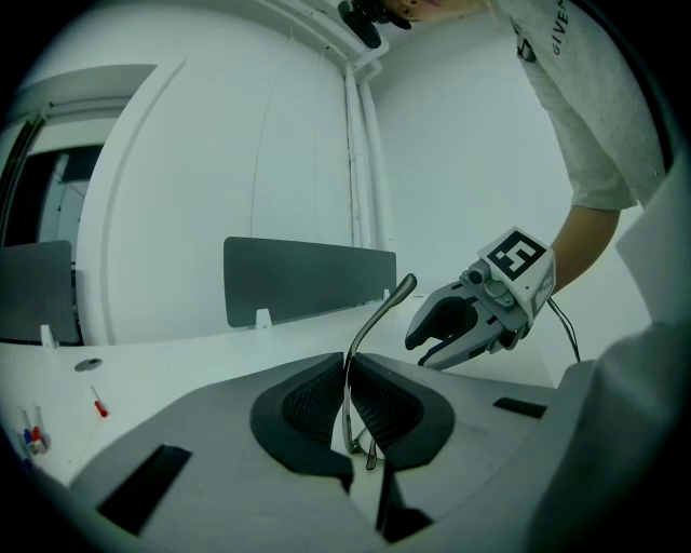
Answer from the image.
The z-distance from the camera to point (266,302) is 17.0 in.
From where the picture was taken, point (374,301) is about 31.3 in away.
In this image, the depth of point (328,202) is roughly 29.9 in.
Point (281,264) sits 18.4 in from the camera.
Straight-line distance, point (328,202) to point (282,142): 14.0 in.
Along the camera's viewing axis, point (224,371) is 8.3 in out.
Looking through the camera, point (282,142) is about 22.8 in away.
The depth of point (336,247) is 24.2 in.
